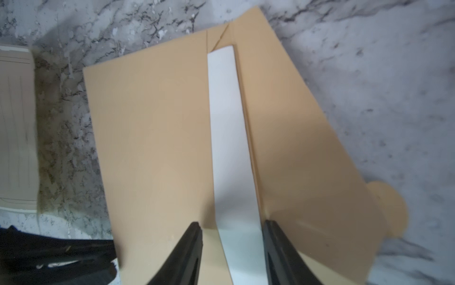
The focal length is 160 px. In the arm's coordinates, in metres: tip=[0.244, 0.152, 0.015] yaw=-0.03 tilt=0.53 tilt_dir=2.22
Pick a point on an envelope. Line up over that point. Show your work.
Envelope: pixel (147, 89)
Spot straight below the gripper: (229, 232)
Error right in the image ≈ -0.057 m
Error up in the image ≈ 0.081 m
Image right, in the arm's axes = (cos(yaw), sin(yaw)) = (cos(-0.03), sin(-0.03)) = (1.000, -0.030)
Image up, in the arm's axes = (-sin(yaw), cos(yaw)) = (0.030, 1.000)
Move = error right * image right + error up * image up = -0.057 * (1.000, -0.030) + 0.081 * (0.030, 1.000) = (-0.055, 0.083) m
Goal = tip + move = (0.244, 0.152) + (-0.055, 0.083) = (0.189, 0.235) m
Length of the move = sqrt((-0.055)^2 + 0.083^2) = 0.100 m
Lined up before the move (within 0.02 m)? 0.100 >= 0.02, so no
